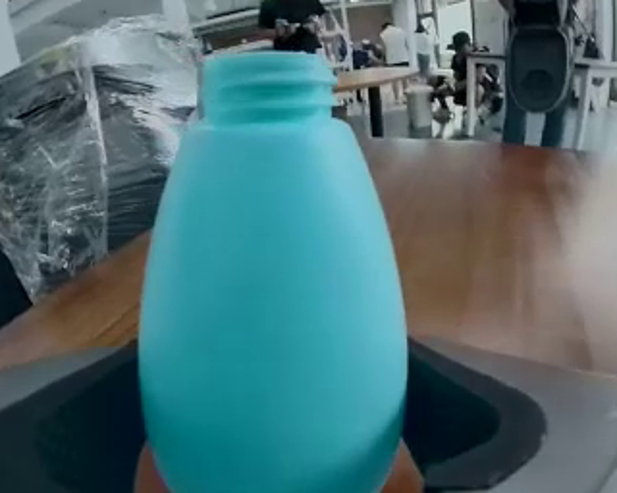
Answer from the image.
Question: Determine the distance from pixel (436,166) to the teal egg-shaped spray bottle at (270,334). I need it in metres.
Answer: approximately 0.389 metres

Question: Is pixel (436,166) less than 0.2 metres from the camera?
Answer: no

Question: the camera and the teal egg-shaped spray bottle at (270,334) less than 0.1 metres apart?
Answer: yes

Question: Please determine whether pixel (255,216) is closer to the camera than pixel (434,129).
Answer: yes

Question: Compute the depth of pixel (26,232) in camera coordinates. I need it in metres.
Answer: approximately 0.376 metres

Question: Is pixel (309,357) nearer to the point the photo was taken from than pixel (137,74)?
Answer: yes

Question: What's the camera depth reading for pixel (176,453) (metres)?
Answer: approximately 0.057 metres

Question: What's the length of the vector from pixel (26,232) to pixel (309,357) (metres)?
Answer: approximately 0.589 metres

